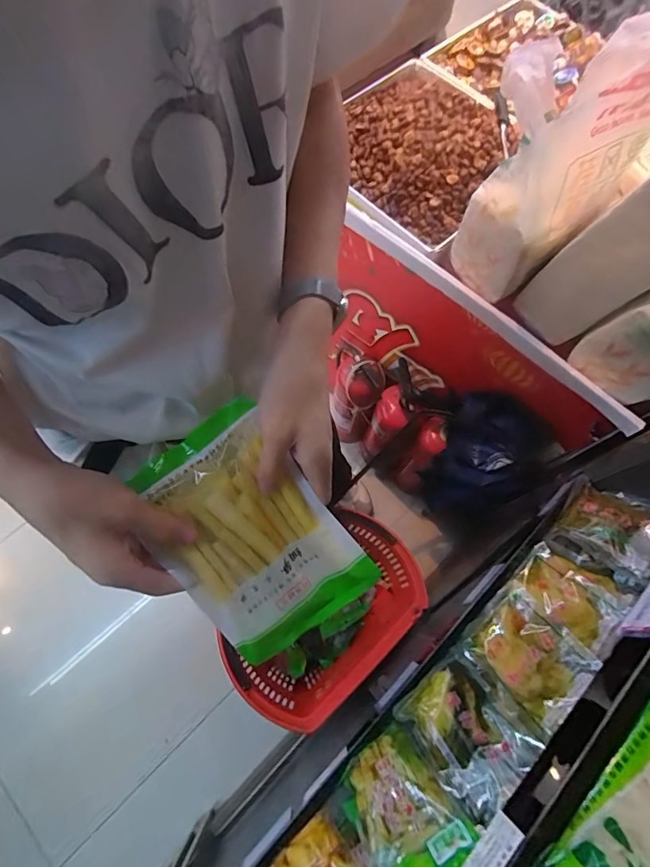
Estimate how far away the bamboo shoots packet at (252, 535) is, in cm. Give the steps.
Edges: (181, 441), (319, 627)
Physical size ≈ 20.4 cm
Size in the image = √((319 − 181)² + (627 − 441)²) = 232 px
Focal length ≈ 440 px
Distance = focal length × physical size / size in the image = 440 × 20.4 / 232 = 38.7 cm
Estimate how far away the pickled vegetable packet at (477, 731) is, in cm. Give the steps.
Edges: (421, 681), (516, 789)
Physical size ≈ 22.7 cm
Size in the image = √((516 − 421)² + (789 − 681)²) = 144 px
Distance = focal length × physical size / size in the image = 440 × 22.7 / 144 = 69.4 cm
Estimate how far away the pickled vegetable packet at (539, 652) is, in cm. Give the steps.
Edges: (476, 620), (572, 707)
Physical size ≈ 22.0 cm
Size in the image = √((572 − 476)² + (707 − 620)²) = 130 px
Distance = focal length × physical size / size in the image = 440 × 22.0 / 130 = 74.5 cm
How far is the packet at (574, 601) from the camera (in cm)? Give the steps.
Edges: (527, 561), (618, 627)
Physical size ≈ 20.0 cm
Size in the image = √((618 − 527)² + (627 − 561)²) = 112 px
Distance = focal length × physical size / size in the image = 440 × 20.0 / 112 = 78.6 cm
